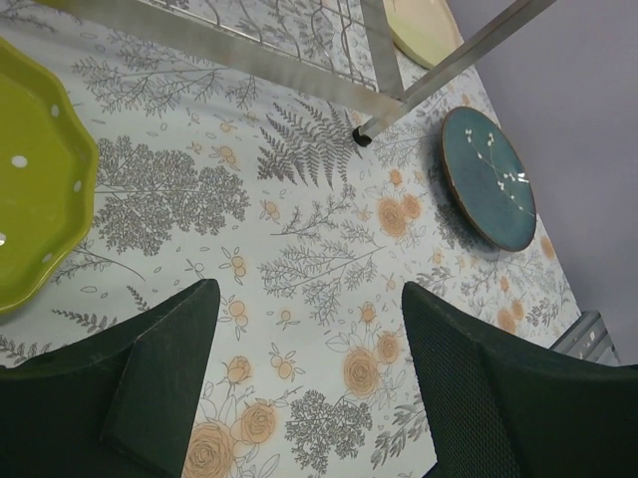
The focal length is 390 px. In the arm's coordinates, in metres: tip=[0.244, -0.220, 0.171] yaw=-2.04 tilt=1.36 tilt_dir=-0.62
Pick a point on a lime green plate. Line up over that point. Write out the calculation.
Lime green plate: pixel (47, 148)
Going straight down, the gripper lands at: (176, 345)
Error right in the picture ≈ -0.102 m
Error up in the picture ≈ 0.106 m
Picture right, in the arm's axes = (cos(yaw), sin(yaw)) = (cos(-2.04), sin(-2.04)) = (-0.452, -0.892)
Picture up, in the arm's axes = (-sin(yaw), cos(yaw)) = (0.892, -0.452)
Move = error right × picture right + error up × picture up = -0.102 × (-0.452, -0.892) + 0.106 × (0.892, -0.452) = (0.141, 0.043) m
Goal = tip + move = (0.244, -0.220) + (0.141, 0.043) = (0.385, -0.177) m
Length of the move = √(0.141² + 0.043²) = 0.147 m
Lined up already (within 0.02 m)? 0.147 ≥ 0.02, so no
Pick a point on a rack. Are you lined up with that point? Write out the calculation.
Rack: pixel (329, 49)
Going straight down, the gripper lands at: (176, 345)
Error right in the picture ≈ 0.119 m
Error up in the picture ≈ 0.352 m
Picture right, in the arm's axes = (cos(yaw), sin(yaw)) = (cos(-2.04), sin(-2.04)) = (-0.452, -0.892)
Picture up, in the arm's axes = (-sin(yaw), cos(yaw)) = (0.892, -0.452)
Move = error right × picture right + error up × picture up = 0.119 × (-0.452, -0.892) + 0.352 × (0.892, -0.452) = (0.260, -0.265) m
Goal = tip + move = (0.244, -0.220) + (0.260, -0.265) = (0.504, -0.485) m
Length of the move = √(0.260² + (-0.265)²) = 0.371 m
Lined up (within 0.02 m)? 0.371 ≥ 0.02, so no
